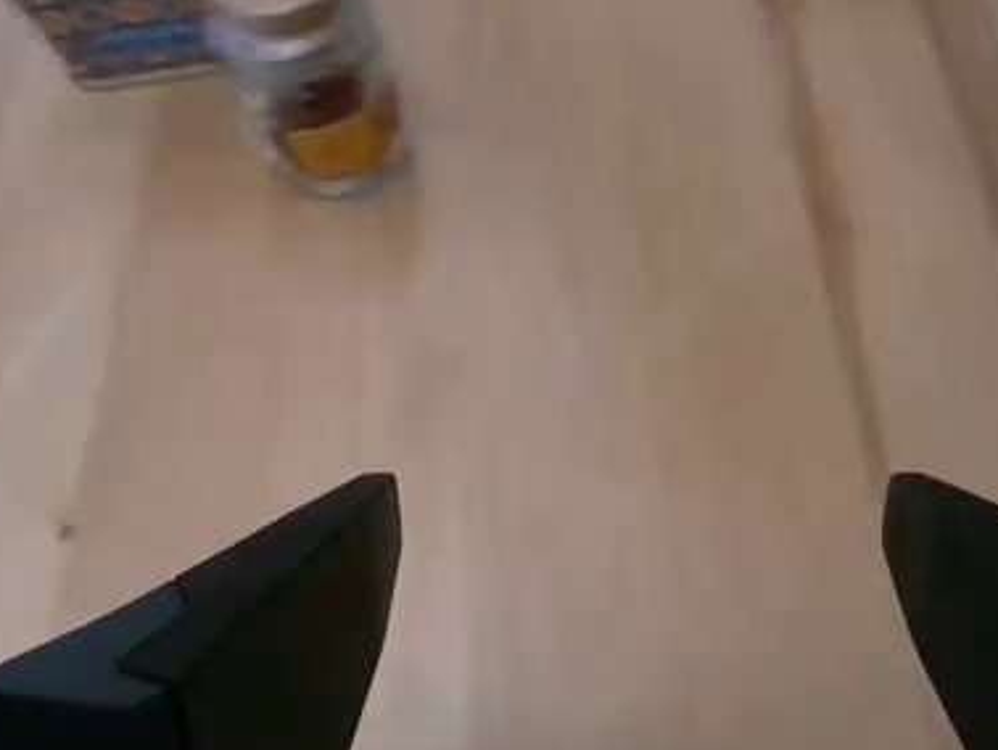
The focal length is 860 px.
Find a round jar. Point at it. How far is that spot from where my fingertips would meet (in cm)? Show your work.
Where the fingertips would meet: at (638, 525), depth ≈ 11.0 cm
Round jar: at (291, 27), depth ≈ 19.3 cm
Forward = object depth - fingertip depth = 19.3 - 11.0 = 8.3 cm
Right of the fingertips ≈ -7.1 cm
Down from the fingertips ≈ -9.8 cm
Distance = √(forward² + right² + down²) = √(8.3² + (-7.1)² + (-9.8)²) = 14.7 cm
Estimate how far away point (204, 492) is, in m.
0.201
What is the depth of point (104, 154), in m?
0.250
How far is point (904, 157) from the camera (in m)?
0.237
